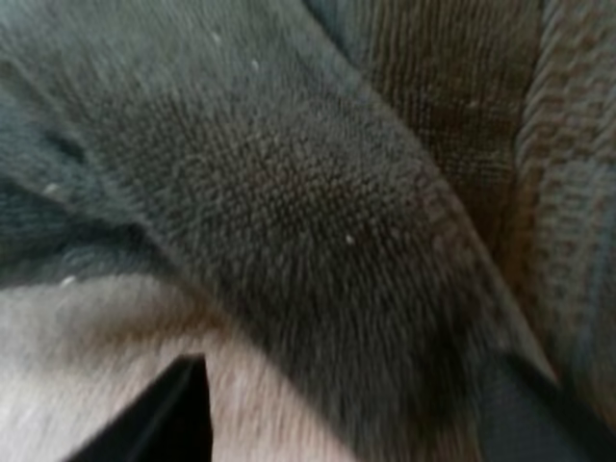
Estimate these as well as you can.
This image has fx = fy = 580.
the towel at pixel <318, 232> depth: 13 cm
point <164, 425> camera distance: 7 cm
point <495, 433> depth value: 9 cm
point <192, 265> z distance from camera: 13 cm
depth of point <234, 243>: 13 cm
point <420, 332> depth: 13 cm
